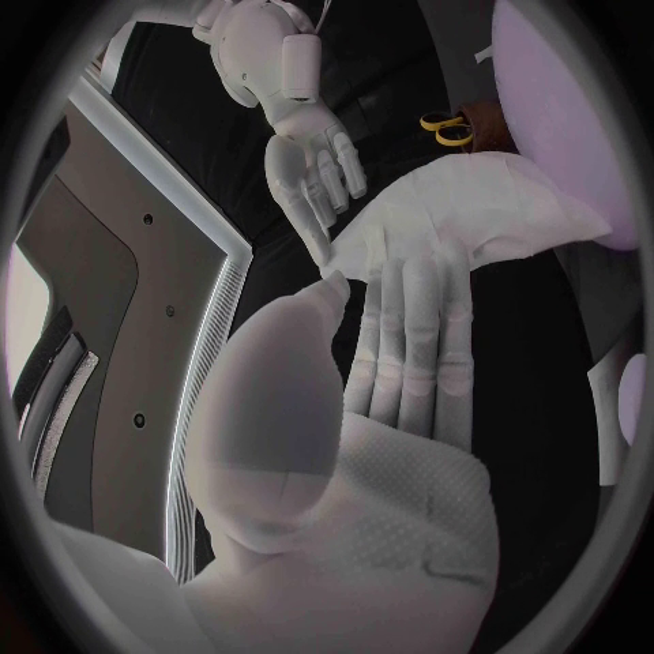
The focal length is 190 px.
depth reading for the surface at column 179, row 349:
1.03 meters
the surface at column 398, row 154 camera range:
0.85 meters
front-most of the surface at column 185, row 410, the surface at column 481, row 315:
The surface at column 481, row 315
